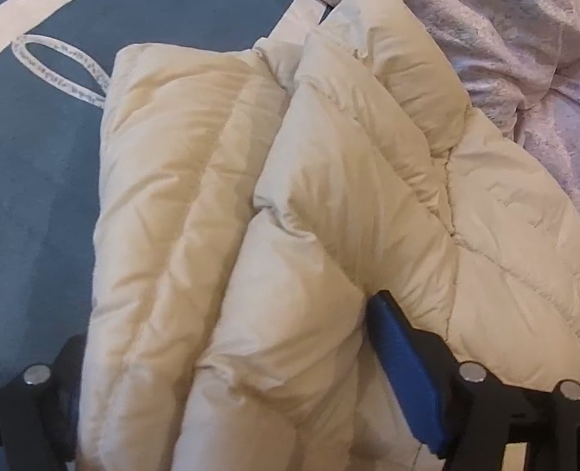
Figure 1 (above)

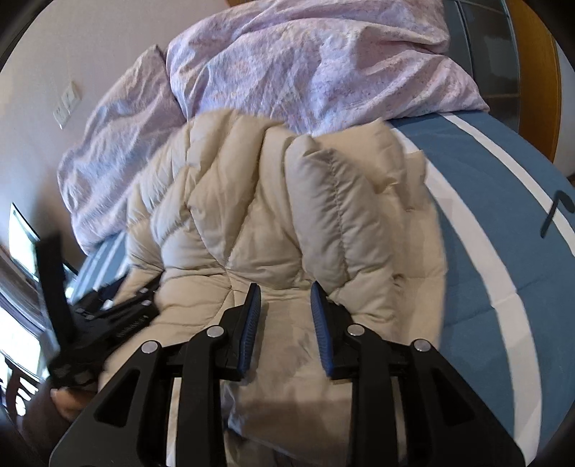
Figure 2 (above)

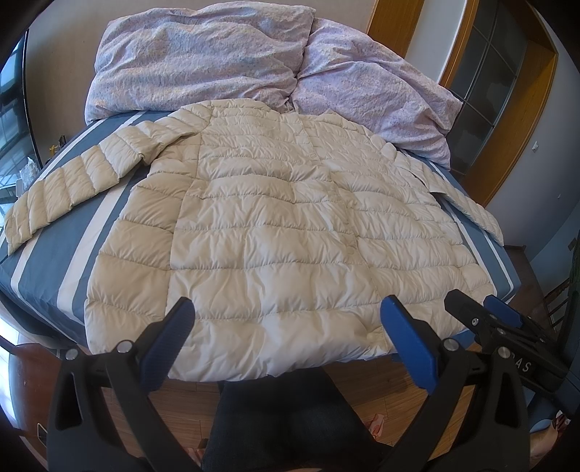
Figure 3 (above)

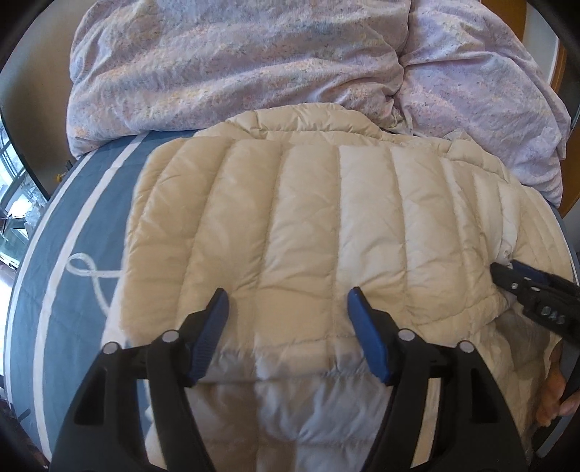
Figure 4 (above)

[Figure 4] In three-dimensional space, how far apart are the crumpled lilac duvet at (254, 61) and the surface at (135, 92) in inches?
About 7.5 inches.

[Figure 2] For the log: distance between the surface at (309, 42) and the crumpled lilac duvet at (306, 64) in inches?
About 1.5 inches.

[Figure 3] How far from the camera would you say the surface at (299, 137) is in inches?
About 16.1 inches.

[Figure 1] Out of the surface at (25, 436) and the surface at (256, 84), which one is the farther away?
The surface at (256, 84).

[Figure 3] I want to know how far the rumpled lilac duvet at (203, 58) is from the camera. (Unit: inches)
About 15.8 inches.

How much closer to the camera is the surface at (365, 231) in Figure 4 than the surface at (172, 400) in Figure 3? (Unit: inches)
16.5 inches.

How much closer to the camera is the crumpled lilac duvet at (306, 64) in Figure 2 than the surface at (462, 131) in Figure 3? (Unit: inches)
30.8 inches.

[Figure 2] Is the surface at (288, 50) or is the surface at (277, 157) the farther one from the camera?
The surface at (288, 50).

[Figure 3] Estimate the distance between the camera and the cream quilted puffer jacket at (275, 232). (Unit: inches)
About 8.7 inches.

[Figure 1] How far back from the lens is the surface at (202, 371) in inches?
About 3.2 inches.

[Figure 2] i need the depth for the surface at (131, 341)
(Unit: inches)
About 4.5 inches.

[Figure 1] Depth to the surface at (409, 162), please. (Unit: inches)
About 5.8 inches.

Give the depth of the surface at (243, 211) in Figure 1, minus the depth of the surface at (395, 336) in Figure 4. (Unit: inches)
1.3 inches.

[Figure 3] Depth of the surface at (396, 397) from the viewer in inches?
About 27.1 inches.

